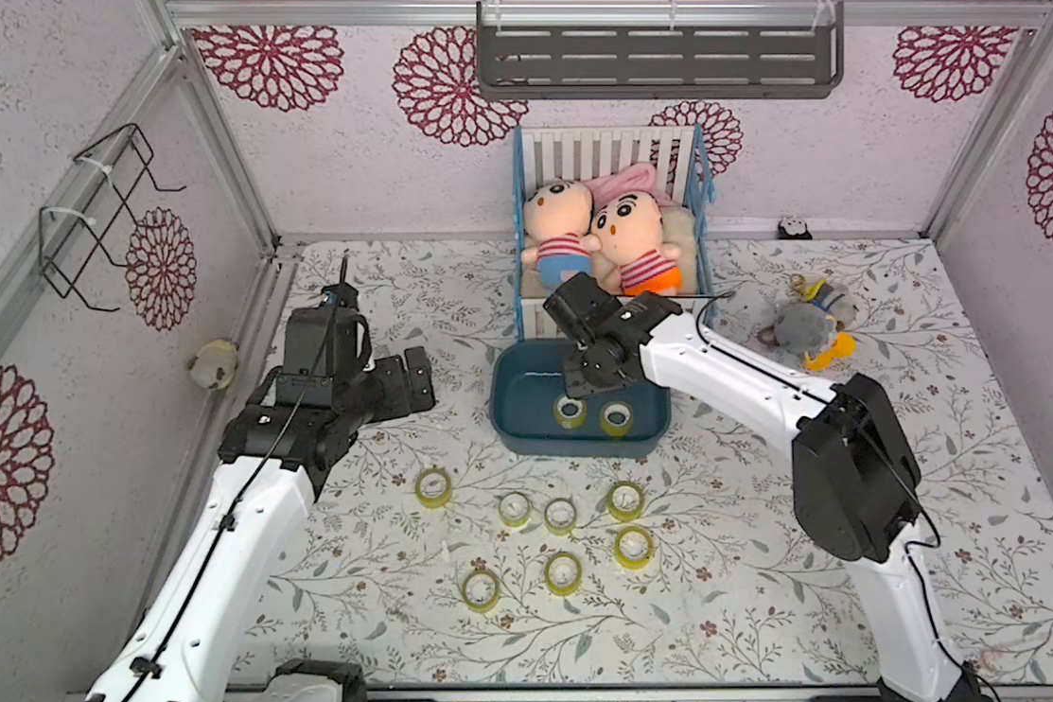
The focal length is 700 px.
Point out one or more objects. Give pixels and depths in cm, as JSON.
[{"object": "yellow tape roll", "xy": [433, 487], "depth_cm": 94.5}]
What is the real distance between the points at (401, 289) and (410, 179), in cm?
18.9
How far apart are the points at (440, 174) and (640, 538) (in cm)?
66.5
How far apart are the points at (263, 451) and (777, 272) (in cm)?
90.2
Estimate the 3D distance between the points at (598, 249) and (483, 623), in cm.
53.5
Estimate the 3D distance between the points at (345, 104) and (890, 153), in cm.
87.8
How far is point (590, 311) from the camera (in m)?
0.75
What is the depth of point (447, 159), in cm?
116.3
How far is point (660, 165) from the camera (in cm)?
115.7
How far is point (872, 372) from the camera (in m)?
1.07
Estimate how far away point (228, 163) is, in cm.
112.4
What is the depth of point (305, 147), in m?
1.14
